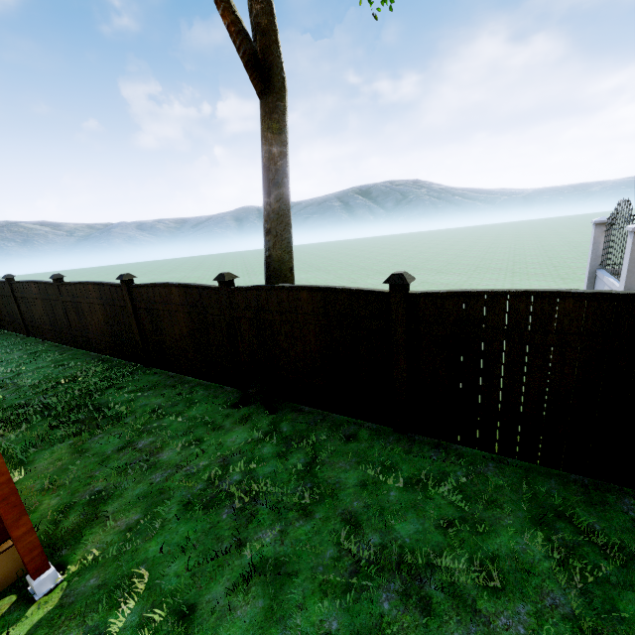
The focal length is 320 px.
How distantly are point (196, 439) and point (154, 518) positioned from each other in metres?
1.34

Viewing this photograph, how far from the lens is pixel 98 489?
396 centimetres

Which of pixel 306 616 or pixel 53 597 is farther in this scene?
pixel 53 597

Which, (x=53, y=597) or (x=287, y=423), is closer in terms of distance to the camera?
(x=53, y=597)

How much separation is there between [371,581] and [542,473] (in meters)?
2.26

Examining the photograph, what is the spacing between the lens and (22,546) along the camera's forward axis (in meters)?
2.69

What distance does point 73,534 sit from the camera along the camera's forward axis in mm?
3369

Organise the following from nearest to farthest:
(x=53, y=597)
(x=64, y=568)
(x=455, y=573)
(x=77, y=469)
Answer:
(x=455, y=573) < (x=53, y=597) < (x=64, y=568) < (x=77, y=469)

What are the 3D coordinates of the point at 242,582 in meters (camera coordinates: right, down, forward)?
(-0.64, 2.25, 2.70)

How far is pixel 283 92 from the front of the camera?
490 centimetres

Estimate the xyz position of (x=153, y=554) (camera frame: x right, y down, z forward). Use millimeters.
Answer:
(-1594, 2297, 3082)

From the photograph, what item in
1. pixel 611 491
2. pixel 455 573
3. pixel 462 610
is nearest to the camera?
pixel 462 610

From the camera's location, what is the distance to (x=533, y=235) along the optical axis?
3353cm

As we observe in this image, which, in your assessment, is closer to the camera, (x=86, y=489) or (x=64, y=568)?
(x=64, y=568)

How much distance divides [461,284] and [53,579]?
1422cm

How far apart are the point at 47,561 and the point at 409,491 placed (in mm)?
3511

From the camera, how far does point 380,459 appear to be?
401cm

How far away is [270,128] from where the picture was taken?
4.93 meters

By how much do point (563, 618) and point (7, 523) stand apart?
14.3 ft

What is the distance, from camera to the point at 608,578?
8.19ft

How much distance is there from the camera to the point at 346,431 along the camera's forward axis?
15.2 feet

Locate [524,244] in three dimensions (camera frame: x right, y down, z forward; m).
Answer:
(17.42, -6.14, 26.73)

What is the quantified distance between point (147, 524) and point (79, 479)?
5.24ft
